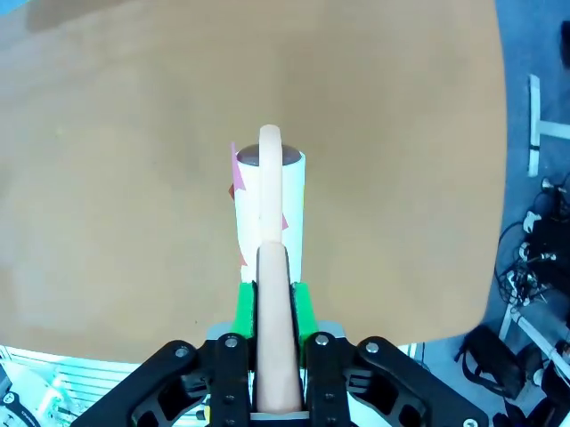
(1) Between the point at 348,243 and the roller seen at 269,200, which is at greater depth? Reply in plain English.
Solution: The point at 348,243 is further away.
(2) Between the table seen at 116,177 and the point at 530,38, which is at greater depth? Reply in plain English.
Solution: The point at 530,38 is further away.
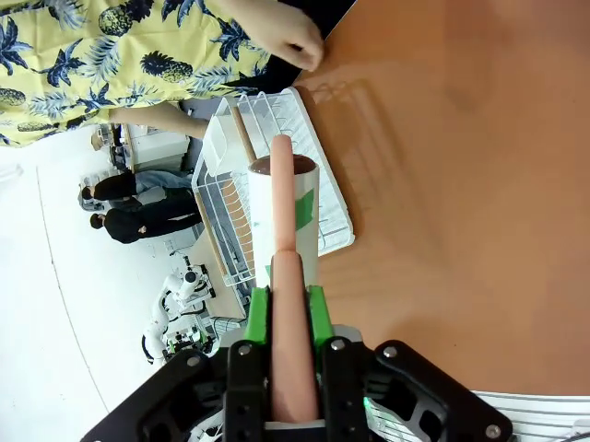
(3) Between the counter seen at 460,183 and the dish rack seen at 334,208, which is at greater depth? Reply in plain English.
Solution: The dish rack is further away.
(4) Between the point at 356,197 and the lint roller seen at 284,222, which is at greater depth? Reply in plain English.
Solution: The point at 356,197 is further away.
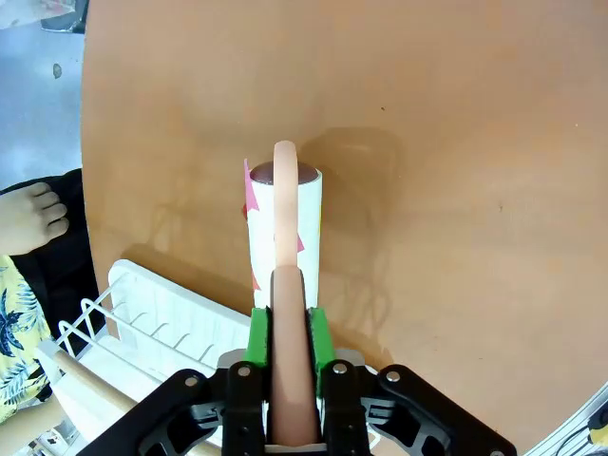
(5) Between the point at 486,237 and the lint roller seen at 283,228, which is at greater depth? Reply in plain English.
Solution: The point at 486,237 is further away.
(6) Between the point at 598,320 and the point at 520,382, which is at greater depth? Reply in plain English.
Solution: The point at 520,382 is further away.
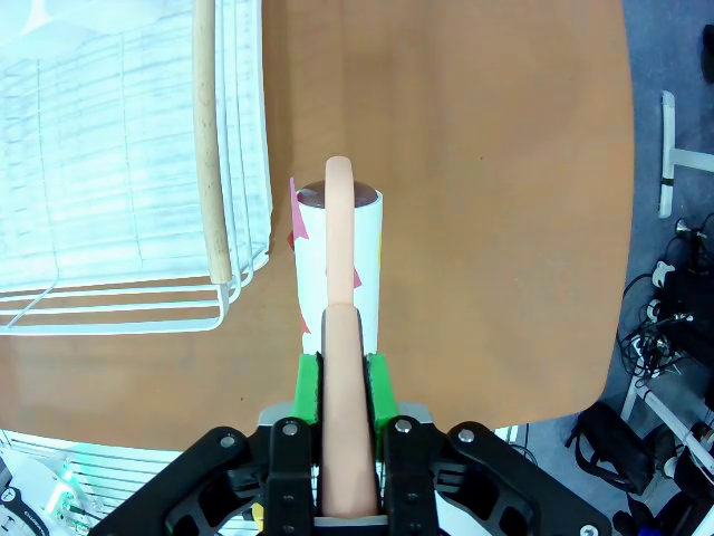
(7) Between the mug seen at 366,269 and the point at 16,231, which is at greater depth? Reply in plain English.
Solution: The point at 16,231 is further away.
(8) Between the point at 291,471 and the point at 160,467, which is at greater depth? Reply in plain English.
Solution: The point at 160,467 is further away.
